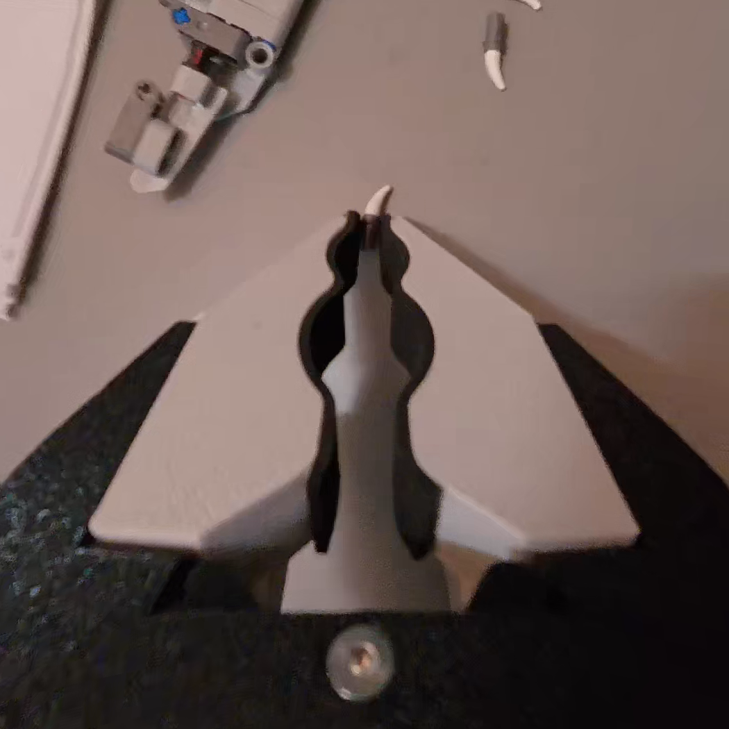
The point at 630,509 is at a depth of 0.071 m.
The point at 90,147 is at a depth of 0.172 m.
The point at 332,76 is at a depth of 0.153 m.
